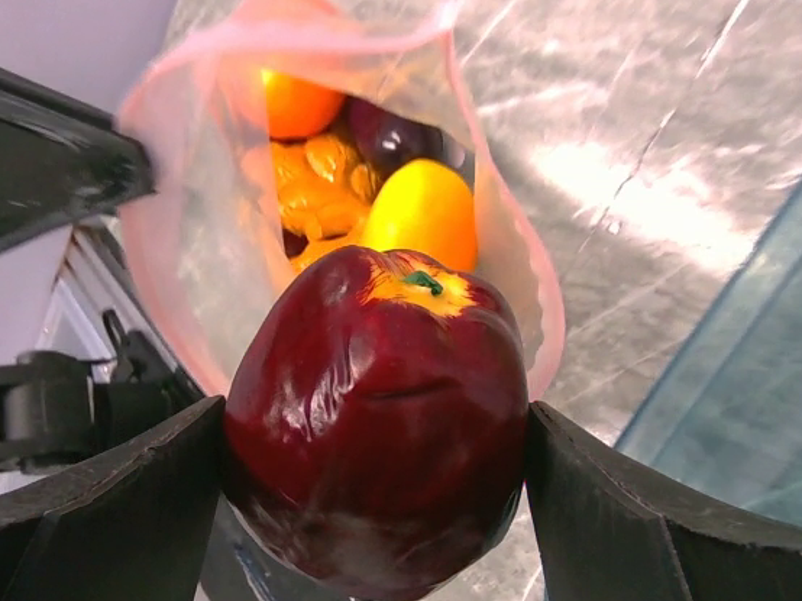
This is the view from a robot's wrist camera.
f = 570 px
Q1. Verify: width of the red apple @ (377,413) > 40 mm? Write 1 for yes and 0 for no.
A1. 1

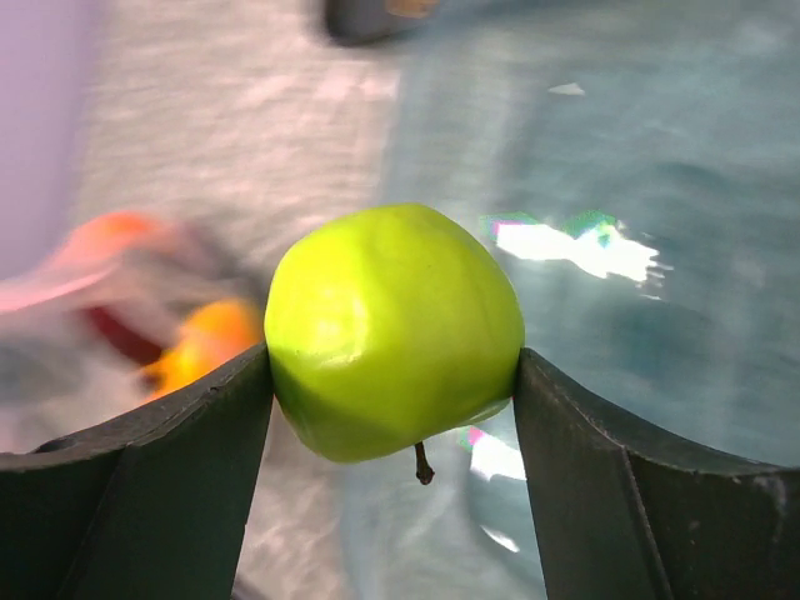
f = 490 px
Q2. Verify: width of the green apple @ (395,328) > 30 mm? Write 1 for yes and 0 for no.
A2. 1

